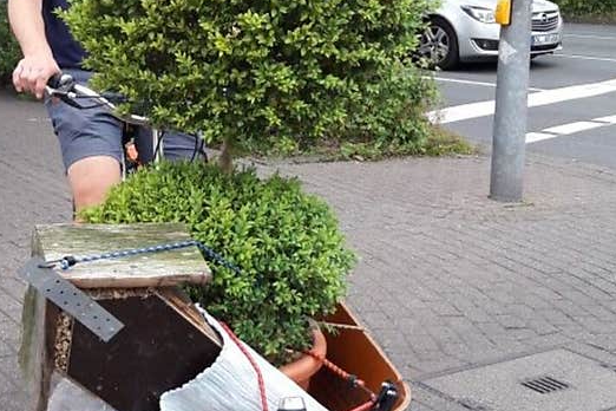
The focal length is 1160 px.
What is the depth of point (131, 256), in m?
2.31
